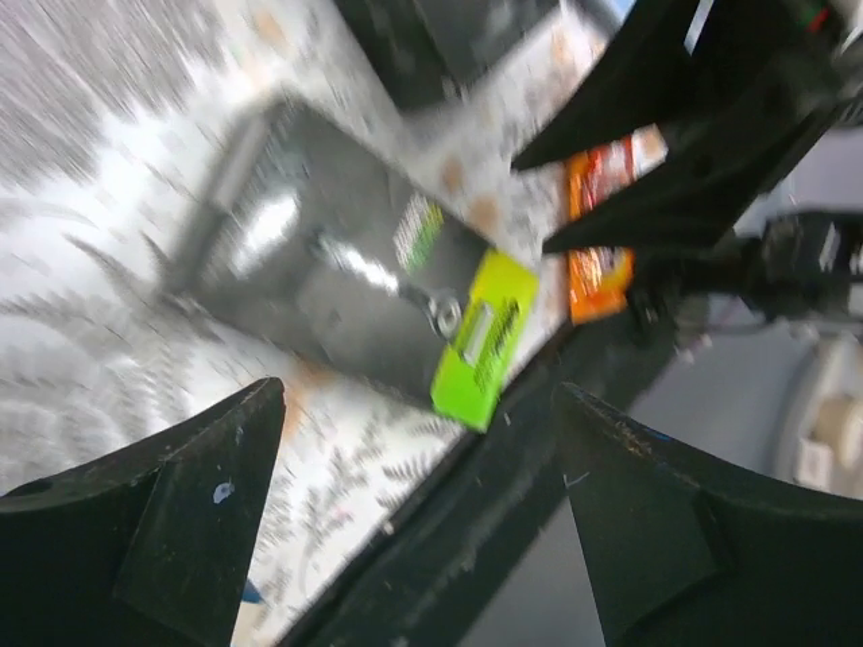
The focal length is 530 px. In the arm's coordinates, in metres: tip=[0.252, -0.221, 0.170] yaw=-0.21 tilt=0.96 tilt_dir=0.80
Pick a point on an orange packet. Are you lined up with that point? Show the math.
Orange packet: at (600, 270)
Going straight down, the gripper lands at: (284, 350)
Offset right in the image ≈ 0.274 m
Offset up in the image ≈ 0.035 m
Image right, in the arm's axes = (cos(yaw), sin(yaw)) = (cos(-0.21), sin(-0.21)) = (0.978, -0.208)
Image up, in the arm's axes = (-sin(yaw), cos(yaw)) = (0.208, 0.978)
Move = offset right * image right + offset up * image up = 0.274 * (0.978, -0.208) + 0.035 * (0.208, 0.978) = (0.275, -0.023) m
Target = tip + move = (0.252, -0.221) + (0.275, -0.023) = (0.527, -0.244) m
Distance to move = sqrt(0.275^2 + (-0.023)^2) = 0.276 m
Lined up (within 0.02 m)? 0.276 >= 0.02, so no
